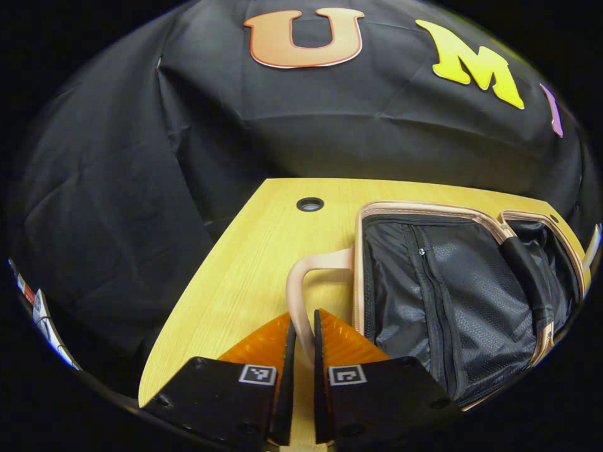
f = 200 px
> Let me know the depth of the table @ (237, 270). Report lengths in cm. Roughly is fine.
22 centimetres
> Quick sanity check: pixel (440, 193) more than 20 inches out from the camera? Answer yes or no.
no
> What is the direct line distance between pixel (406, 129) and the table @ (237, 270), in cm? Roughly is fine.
44 centimetres
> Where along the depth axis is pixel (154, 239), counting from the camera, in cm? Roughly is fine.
38 centimetres
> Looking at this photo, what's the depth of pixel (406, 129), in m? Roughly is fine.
0.34 metres
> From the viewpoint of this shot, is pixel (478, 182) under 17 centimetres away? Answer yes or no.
no
